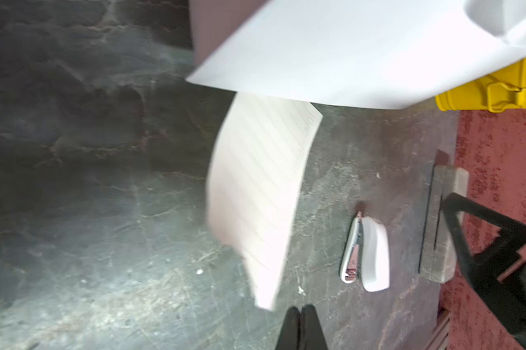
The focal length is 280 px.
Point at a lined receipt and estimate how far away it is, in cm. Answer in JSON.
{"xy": [269, 127], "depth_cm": 17.8}
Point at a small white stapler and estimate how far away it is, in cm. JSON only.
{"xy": [367, 238], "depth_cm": 25.2}
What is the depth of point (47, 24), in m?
0.102
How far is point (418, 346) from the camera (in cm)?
45.1
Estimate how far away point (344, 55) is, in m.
0.116
